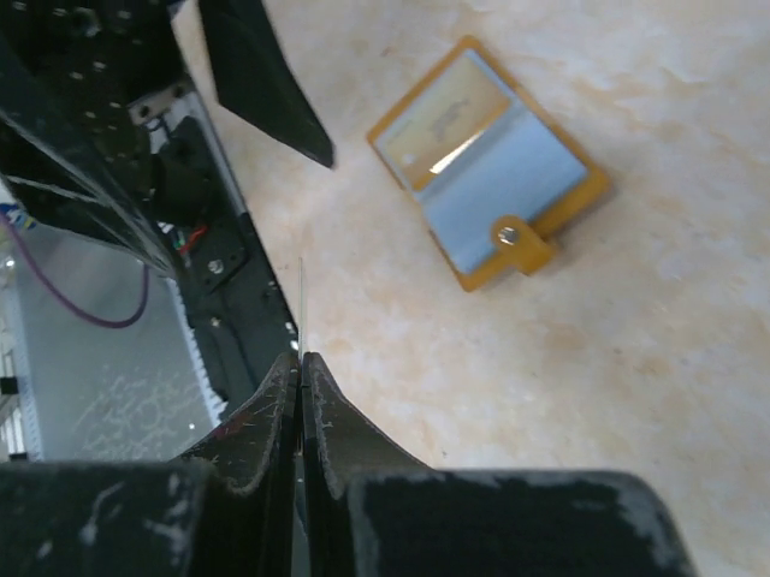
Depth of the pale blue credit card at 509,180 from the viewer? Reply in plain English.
The estimated depth of the pale blue credit card at 509,180 from the camera is 32.6 centimeters.
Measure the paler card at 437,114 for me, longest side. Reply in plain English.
The object referred to as the paler card at 437,114 is roughly 8.7 centimeters long.
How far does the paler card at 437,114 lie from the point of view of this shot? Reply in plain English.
The paler card at 437,114 has a depth from the camera of 37.2 centimeters.
